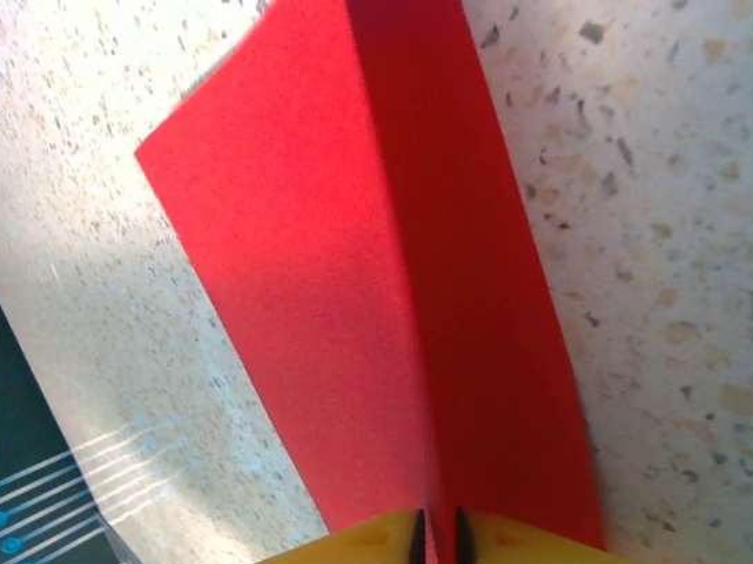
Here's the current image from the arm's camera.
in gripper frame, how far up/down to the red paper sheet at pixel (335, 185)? 0.055 m up
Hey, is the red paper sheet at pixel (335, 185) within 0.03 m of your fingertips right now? no
